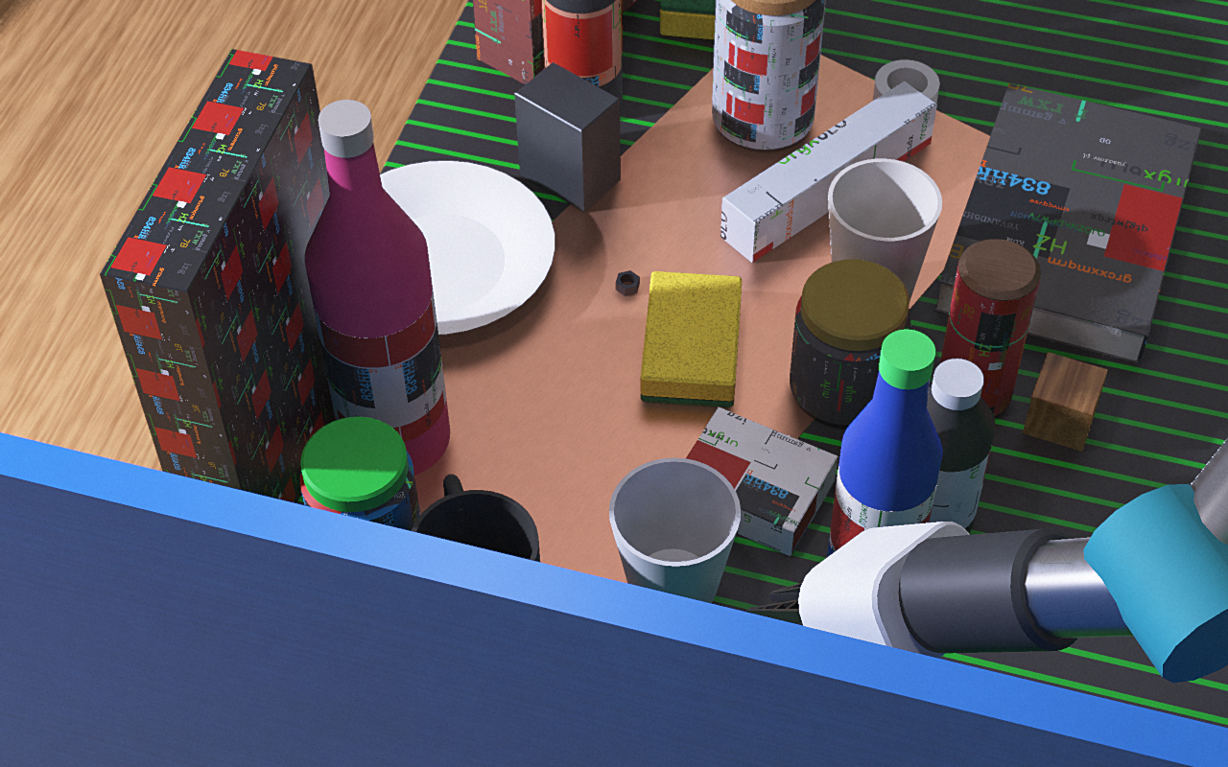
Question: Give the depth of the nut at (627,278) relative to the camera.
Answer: about 4.8 feet

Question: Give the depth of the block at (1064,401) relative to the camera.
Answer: about 4.4 feet

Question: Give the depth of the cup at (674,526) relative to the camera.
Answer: about 4.2 feet

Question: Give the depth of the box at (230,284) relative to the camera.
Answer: about 3.7 feet

